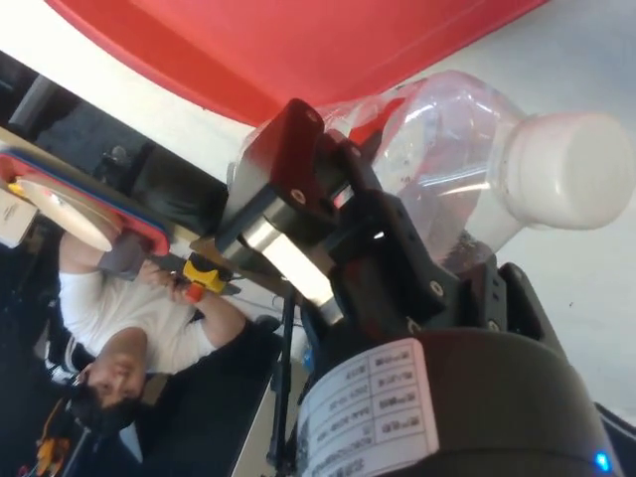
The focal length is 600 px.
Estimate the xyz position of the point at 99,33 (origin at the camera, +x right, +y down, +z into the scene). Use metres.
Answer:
(-0.152, -0.149, 0.421)

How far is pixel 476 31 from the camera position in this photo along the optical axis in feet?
0.992

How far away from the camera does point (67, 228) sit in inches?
50.59

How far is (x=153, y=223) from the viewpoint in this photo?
1194 millimetres

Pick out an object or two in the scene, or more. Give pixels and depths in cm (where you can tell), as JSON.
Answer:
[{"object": "white cap", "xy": [566, 168]}, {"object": "white shirt", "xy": [108, 308], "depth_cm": 183.2}]

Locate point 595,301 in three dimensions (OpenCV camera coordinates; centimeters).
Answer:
(26.4, 5.0, 58.3)

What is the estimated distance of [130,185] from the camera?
1849mm

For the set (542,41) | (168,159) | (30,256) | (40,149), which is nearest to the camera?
(542,41)

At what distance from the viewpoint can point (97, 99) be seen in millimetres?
609

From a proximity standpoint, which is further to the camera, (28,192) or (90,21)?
(28,192)

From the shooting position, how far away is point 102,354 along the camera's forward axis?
1808 mm

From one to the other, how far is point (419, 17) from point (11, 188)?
115.7 centimetres

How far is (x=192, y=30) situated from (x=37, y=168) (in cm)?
83.3

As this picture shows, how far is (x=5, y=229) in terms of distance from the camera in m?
1.282

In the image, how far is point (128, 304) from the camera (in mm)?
1848

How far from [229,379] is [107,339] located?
1094 mm

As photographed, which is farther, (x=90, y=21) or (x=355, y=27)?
(x=90, y=21)

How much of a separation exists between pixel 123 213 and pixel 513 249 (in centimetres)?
84.0
